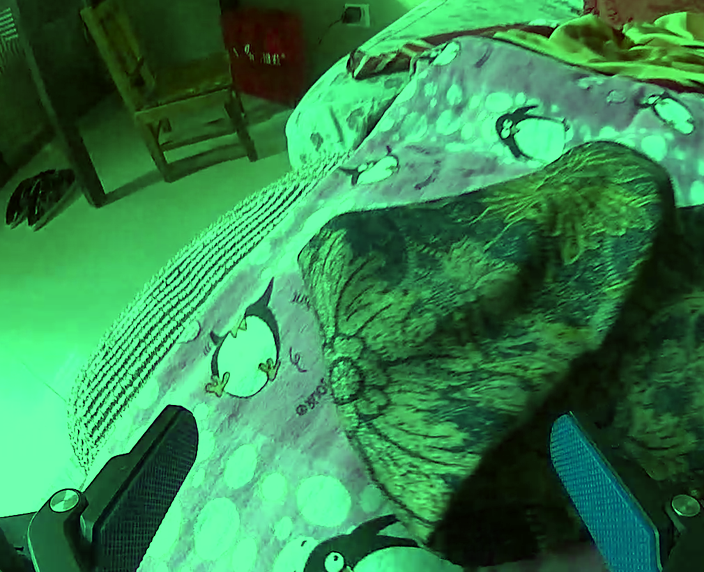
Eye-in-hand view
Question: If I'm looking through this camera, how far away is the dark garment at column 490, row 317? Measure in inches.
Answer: 5.7 inches

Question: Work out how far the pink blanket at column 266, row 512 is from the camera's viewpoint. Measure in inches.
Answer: 4.9 inches

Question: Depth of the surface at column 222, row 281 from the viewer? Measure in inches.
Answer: 8.7 inches

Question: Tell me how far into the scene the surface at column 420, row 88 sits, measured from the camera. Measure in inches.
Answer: 11.6 inches

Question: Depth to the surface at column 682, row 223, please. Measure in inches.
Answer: 7.2 inches

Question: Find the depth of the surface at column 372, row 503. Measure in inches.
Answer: 4.9 inches

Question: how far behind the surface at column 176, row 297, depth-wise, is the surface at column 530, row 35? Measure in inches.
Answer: 4.4 inches

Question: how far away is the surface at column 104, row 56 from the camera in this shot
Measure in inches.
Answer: 31.8 inches

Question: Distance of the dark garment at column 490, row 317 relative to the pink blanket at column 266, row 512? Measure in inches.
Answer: 4.0 inches

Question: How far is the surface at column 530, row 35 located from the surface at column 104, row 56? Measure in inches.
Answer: 37.7 inches

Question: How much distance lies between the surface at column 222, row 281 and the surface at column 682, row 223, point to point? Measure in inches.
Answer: 10.0 inches

